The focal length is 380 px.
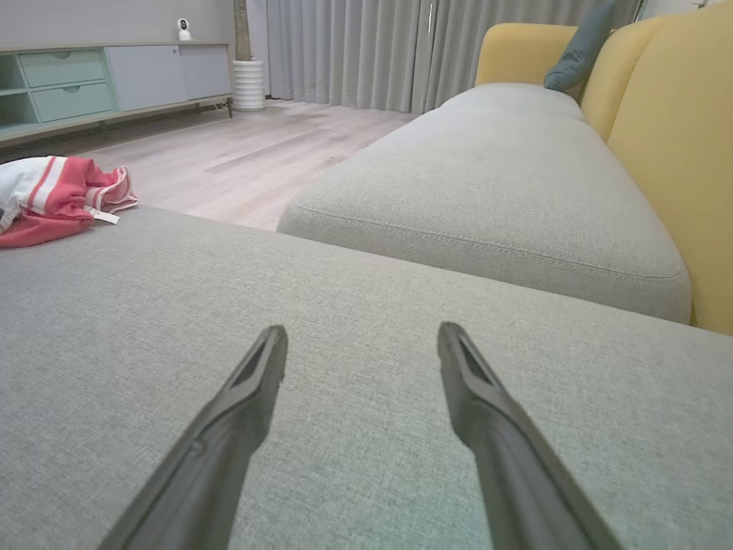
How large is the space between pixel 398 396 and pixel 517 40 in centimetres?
266.7

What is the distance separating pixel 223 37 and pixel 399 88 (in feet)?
5.01

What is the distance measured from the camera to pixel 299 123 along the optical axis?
114.33 inches

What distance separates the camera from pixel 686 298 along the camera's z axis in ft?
1.44

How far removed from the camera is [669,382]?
207 mm

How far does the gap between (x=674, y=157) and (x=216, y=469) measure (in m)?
0.84

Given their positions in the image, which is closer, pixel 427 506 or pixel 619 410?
pixel 427 506

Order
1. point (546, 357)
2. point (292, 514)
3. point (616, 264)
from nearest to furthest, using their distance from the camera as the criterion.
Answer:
point (292, 514) → point (546, 357) → point (616, 264)

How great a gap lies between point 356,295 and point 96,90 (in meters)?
2.43

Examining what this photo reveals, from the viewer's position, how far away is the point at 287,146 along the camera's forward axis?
2.25m

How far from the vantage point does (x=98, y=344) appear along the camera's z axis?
20.9 cm

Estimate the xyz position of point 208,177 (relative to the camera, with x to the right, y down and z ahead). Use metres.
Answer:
(-0.709, -0.436, 1.706)

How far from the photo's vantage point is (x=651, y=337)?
0.26 meters

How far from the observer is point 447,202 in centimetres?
52.0

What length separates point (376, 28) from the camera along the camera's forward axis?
3356 millimetres

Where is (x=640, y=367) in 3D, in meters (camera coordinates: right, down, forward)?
(0.161, 0.055, 0.218)

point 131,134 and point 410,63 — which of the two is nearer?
point 131,134

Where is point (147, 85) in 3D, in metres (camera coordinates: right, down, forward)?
(-1.288, -1.113, 2.241)

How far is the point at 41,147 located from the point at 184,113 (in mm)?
1231

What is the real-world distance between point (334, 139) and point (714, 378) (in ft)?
8.15

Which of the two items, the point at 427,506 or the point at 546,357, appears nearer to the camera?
the point at 427,506

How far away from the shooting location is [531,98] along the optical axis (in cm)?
161.0

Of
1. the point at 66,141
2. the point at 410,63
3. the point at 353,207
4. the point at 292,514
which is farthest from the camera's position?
the point at 410,63
